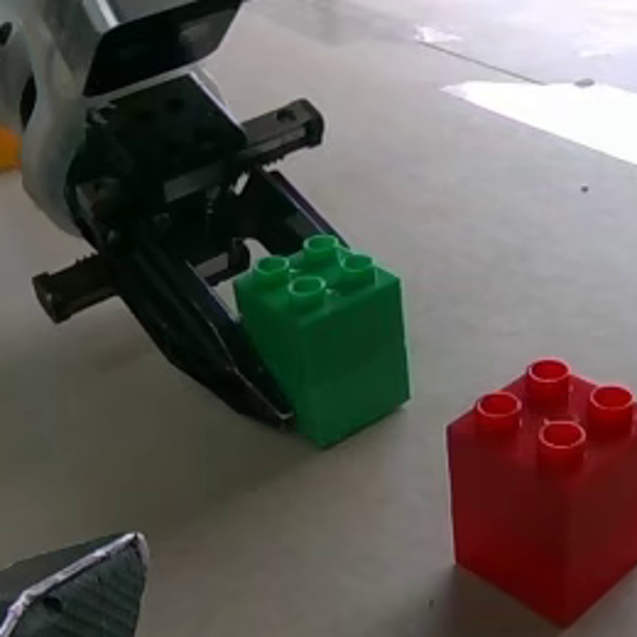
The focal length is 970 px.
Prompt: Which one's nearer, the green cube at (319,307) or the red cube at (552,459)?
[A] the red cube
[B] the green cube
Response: A

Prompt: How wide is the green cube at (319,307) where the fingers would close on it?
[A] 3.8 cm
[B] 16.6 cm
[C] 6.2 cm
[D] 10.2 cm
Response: A

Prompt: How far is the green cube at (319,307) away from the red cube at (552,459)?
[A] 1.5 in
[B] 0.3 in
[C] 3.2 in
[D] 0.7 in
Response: C

